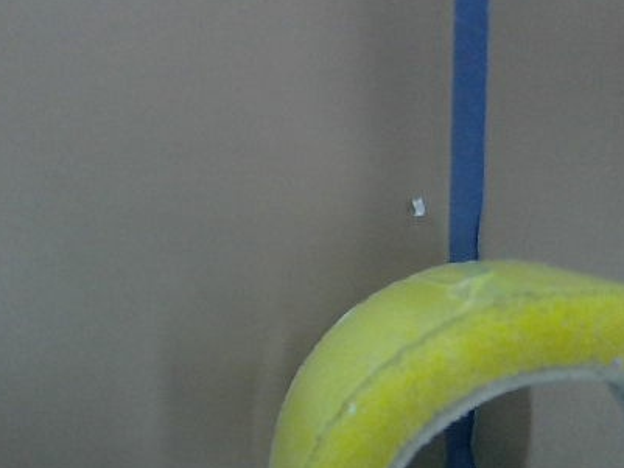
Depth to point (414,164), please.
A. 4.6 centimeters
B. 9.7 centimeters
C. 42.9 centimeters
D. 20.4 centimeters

D

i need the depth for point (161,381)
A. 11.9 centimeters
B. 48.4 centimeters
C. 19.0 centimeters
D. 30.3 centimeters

C

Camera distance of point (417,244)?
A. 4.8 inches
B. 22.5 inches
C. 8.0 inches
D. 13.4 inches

C

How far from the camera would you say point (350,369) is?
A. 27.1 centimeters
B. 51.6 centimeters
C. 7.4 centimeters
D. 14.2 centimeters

D

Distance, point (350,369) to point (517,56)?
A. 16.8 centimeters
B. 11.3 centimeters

B

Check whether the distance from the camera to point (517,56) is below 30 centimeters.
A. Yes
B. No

A

